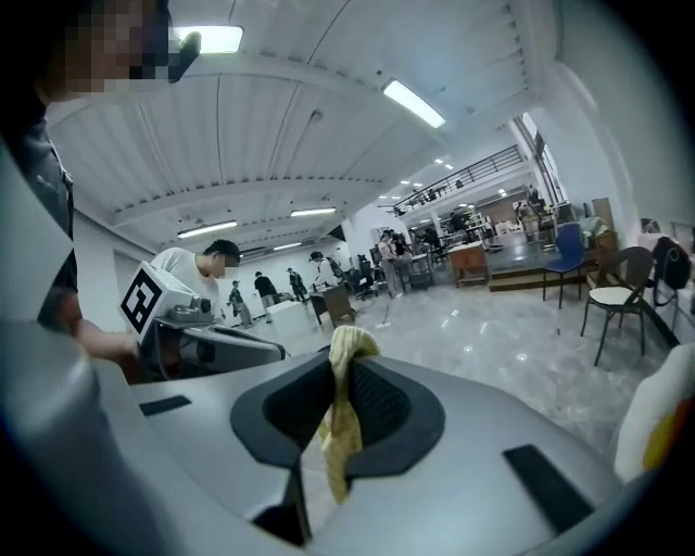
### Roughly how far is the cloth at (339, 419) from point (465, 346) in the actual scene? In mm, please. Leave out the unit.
1792

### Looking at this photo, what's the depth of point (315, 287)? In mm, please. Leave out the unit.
3175

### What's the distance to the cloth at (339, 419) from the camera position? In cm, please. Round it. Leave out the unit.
9

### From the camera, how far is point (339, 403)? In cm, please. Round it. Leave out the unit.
10

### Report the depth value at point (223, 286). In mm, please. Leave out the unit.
4246

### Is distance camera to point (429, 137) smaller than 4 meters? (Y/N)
Y

